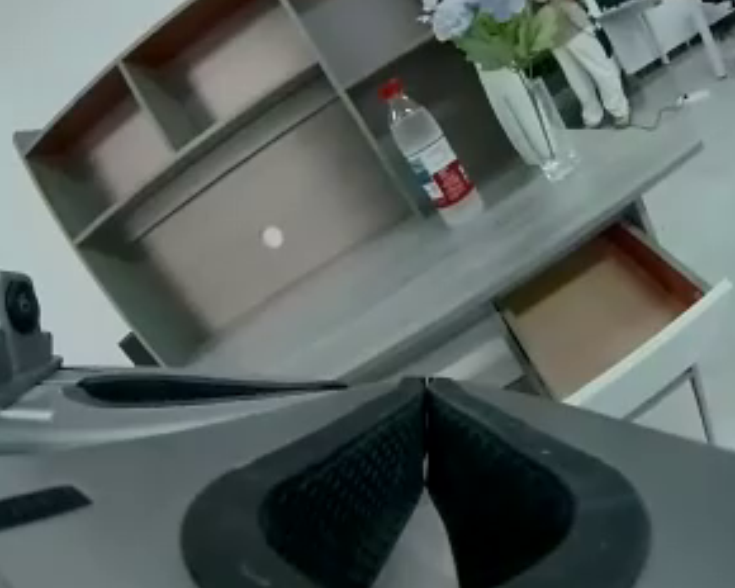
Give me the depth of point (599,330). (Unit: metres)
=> The depth is 0.41 m.
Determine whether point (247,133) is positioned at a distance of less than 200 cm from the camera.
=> Yes.
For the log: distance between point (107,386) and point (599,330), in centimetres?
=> approx 45 cm
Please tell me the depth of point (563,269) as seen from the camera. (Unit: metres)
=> Maybe 0.47 m.
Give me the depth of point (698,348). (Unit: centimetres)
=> I'd say 32 cm.
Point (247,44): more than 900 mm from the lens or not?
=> No.
